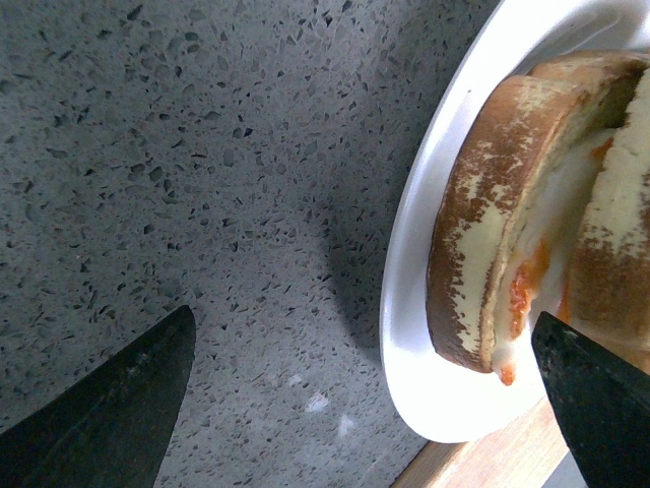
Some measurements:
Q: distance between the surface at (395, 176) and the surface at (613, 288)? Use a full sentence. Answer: The surface at (395, 176) and the surface at (613, 288) sit about 2.5 in from each other.
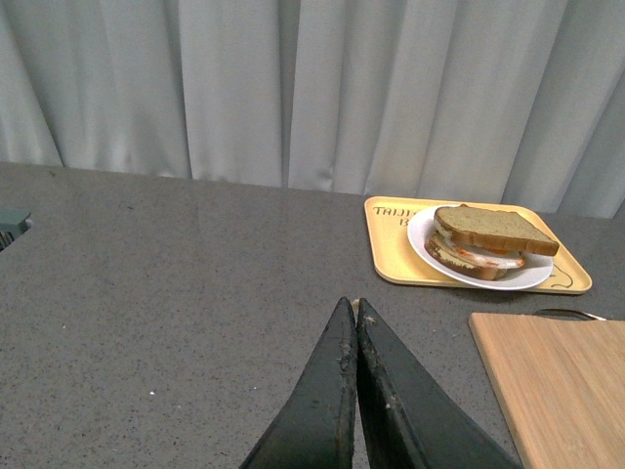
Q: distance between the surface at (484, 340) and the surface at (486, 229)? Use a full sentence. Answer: The surface at (484, 340) and the surface at (486, 229) sit about 6.3 in from each other.
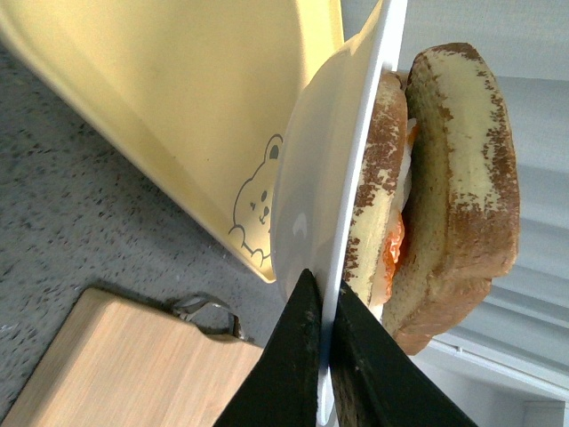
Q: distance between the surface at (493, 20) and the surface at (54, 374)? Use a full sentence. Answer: The surface at (493, 20) and the surface at (54, 374) sit about 14.3 in from each other.
